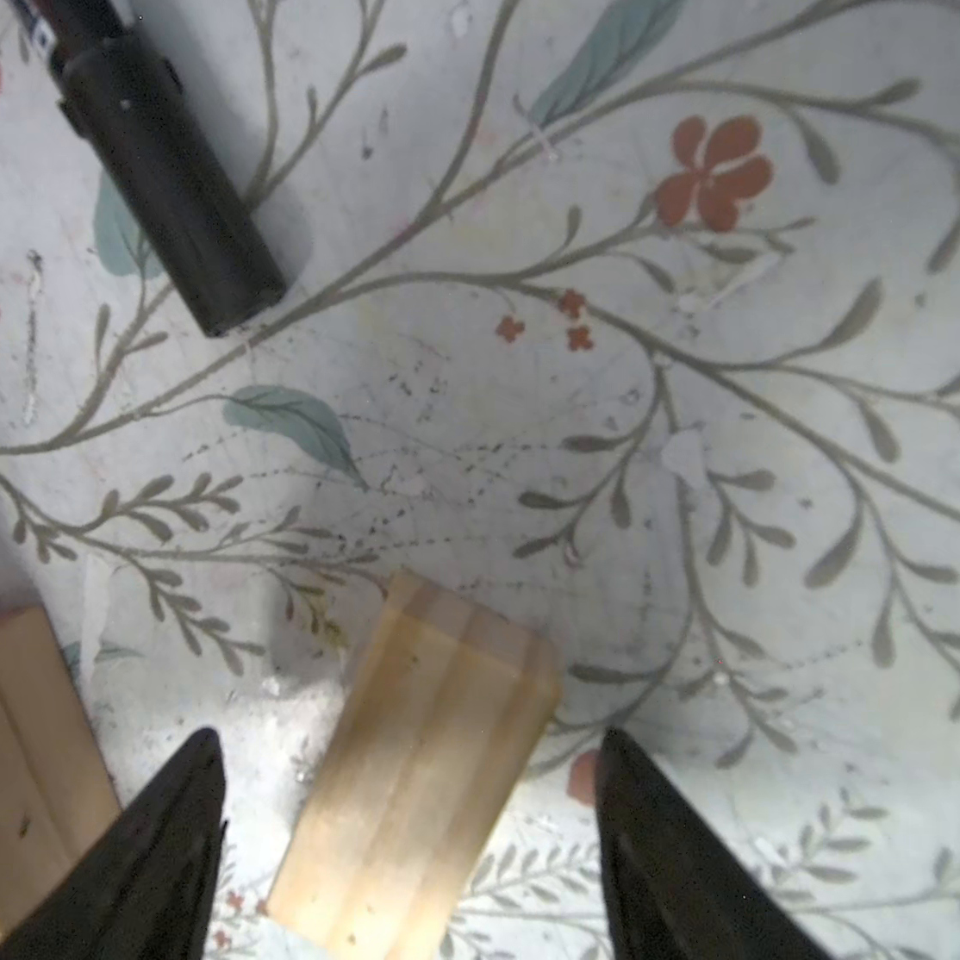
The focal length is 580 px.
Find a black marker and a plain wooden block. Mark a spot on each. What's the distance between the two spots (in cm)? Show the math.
Black marker: at (121, 89), depth ~ 8.1 cm
Plain wooden block: at (454, 695), depth ~ 8.8 cm
Gap across the image ~ 9.5 cm
Depth gap = 8.8 - 8.1 = 0.7 cm
Total distance = sqrt(gap across the image**2 + depth gap**2) = sqrt(9.5**2 + 0.7**2) = 9.5 cm
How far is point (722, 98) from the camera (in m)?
0.082
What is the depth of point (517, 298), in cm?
9.1
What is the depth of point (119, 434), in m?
0.105
